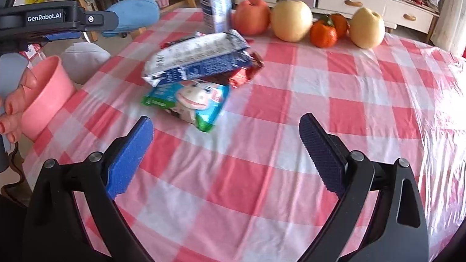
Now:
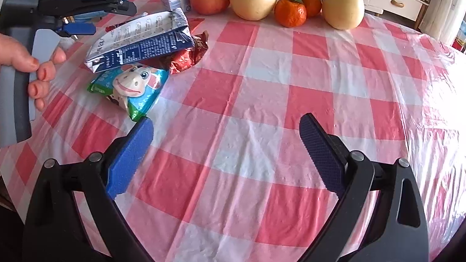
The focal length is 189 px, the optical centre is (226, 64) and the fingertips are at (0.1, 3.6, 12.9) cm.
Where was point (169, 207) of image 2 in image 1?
[240, 205]
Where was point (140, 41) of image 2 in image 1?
[205, 59]
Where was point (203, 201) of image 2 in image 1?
[271, 195]
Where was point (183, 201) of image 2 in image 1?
[252, 198]
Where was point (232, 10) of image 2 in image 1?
[272, 32]
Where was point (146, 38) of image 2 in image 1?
[211, 57]
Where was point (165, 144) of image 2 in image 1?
[232, 151]
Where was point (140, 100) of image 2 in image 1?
[206, 112]
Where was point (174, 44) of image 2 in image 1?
[235, 63]
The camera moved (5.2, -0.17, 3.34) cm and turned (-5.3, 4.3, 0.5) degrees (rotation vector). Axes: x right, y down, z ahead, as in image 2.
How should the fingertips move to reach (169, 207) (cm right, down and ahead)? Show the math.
Same point in image 1: (240, 205)
Lens distortion: too large to triangulate
Estimated depth ≈ 12.1 cm
Right of the camera ≈ -4.8 cm
Down from the camera ≈ 12.2 cm
Offset = (right, down, depth) - fingertips = (-4.8, 12.2, 12.1) - (0.1, 3.6, 12.9) = (-4.9, 8.6, -0.8) cm
Would closing now pinch that exact spot? no
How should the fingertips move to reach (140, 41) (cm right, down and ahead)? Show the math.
Same point in image 1: (205, 59)
Lens distortion: too large to triangulate
Estimated depth ≈ 19.7 cm
Right of the camera ≈ -9.7 cm
Down from the camera ≈ -2.6 cm
Offset = (right, down, depth) - fingertips = (-9.7, -2.6, 19.7) - (0.1, 3.6, 12.9) = (-9.8, -6.2, 6.8) cm
Would closing now pinch that exact spot? no
